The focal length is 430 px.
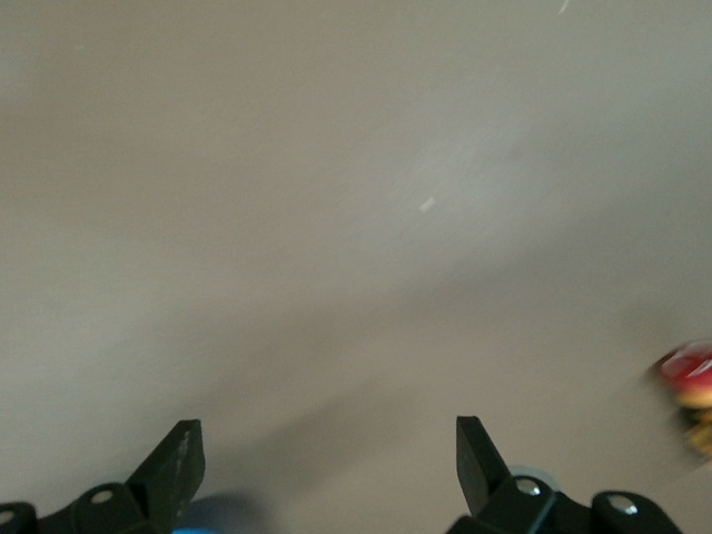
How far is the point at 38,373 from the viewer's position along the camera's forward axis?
0.271 metres

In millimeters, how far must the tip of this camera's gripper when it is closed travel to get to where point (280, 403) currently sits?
128

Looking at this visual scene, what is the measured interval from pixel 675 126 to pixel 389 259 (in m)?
0.225

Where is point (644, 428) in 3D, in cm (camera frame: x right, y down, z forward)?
(20.1, 11.2, 29.9)

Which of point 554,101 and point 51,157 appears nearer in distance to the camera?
point 51,157

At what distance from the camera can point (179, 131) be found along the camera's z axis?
0.277 m

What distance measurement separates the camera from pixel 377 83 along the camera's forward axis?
11.25 inches

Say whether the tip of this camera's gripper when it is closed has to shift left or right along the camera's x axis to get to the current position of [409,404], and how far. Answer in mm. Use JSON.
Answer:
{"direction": "right", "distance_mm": 45}

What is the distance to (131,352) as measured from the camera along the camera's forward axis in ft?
0.904

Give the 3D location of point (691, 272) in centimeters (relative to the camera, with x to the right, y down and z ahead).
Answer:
(23.6, 0.2, 30.3)

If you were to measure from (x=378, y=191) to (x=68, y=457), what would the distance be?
0.263 m

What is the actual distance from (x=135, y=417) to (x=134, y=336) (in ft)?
0.172

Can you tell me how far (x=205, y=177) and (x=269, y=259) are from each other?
6.8cm

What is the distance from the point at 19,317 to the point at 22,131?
0.118 m

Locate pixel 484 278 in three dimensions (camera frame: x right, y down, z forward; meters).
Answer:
(0.085, 0.007, 0.291)

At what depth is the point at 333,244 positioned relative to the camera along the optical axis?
11.19 inches

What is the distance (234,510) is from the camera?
0.920 feet

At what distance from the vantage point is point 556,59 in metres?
0.295

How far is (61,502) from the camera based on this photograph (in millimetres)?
273

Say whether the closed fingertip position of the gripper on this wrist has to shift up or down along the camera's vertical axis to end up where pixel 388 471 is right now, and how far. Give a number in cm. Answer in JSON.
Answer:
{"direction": "down", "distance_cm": 7.6}

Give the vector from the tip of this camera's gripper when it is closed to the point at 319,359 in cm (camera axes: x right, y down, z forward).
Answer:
(-1.5, 0.0, 12.0)

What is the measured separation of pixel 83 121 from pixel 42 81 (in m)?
0.035

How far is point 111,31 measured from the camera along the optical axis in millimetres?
274
